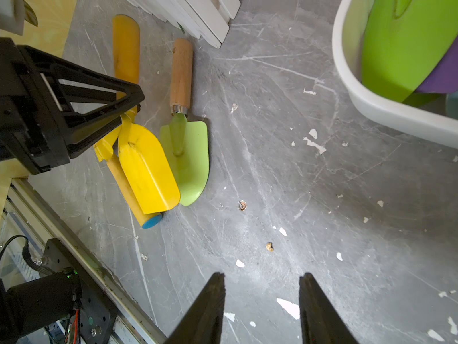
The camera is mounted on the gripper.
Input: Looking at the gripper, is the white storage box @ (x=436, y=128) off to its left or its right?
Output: right
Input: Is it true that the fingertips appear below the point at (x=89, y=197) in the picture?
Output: yes
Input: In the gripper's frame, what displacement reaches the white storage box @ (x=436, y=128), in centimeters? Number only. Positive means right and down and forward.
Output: (9.2, -6.2, 3.8)
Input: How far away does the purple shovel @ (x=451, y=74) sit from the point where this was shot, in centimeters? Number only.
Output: 12.1
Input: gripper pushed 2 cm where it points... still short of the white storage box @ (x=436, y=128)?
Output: yes
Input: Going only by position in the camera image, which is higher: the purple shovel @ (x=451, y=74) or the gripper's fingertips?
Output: the purple shovel @ (x=451, y=74)
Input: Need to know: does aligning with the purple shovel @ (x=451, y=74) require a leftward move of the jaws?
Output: no
